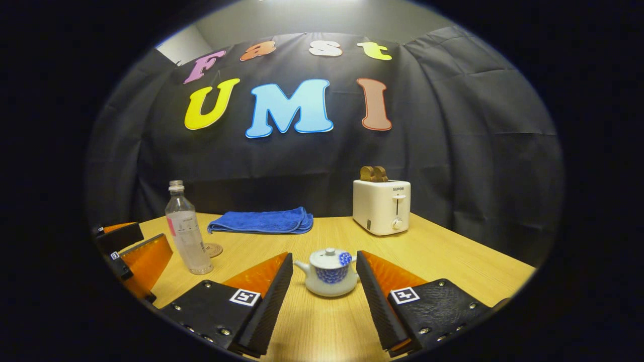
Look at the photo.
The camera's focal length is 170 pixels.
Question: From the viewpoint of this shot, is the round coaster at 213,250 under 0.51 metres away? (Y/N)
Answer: Y.

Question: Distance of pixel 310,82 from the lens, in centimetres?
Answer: Close to 57.9 centimetres.

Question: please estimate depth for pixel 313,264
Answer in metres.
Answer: Somewhere near 0.177 metres.

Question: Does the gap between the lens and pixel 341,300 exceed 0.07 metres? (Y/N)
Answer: Y.

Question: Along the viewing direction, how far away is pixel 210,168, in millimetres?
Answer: Somewhere near 564 millimetres.

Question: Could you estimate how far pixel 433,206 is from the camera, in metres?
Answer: Close to 0.564 metres.

